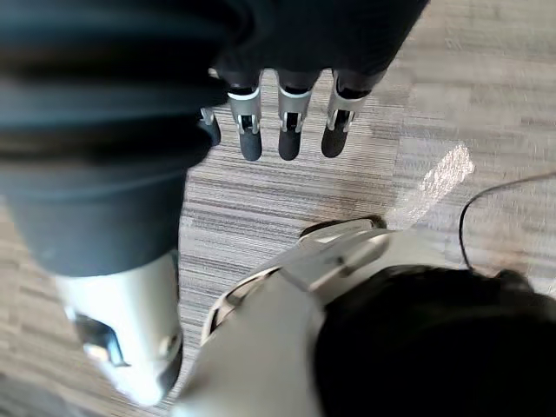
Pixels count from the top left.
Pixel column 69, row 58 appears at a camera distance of 42 millimeters.
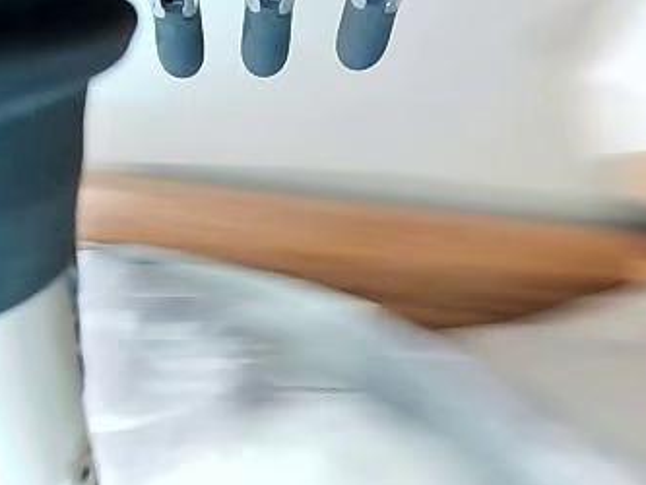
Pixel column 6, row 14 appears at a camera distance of 48 millimeters.
